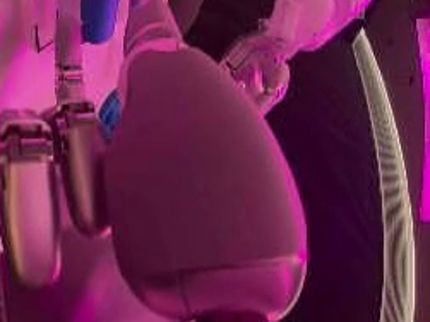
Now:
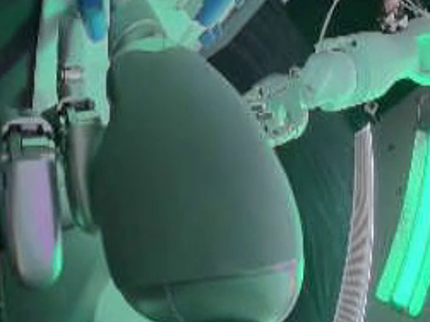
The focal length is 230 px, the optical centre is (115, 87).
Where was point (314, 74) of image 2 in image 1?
[282, 20]
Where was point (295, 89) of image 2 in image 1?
[266, 46]
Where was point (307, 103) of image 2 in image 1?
[283, 55]
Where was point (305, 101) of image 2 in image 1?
[281, 54]
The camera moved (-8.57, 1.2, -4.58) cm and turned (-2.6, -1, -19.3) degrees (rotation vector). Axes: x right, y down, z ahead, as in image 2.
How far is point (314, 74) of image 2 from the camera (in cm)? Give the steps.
In image 1: (282, 20)
Lens distortion: too large to triangulate
Depth ≈ 32.8 cm
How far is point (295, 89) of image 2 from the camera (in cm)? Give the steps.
In image 1: (266, 46)
Lens distortion: too large to triangulate
Depth ≈ 34.4 cm
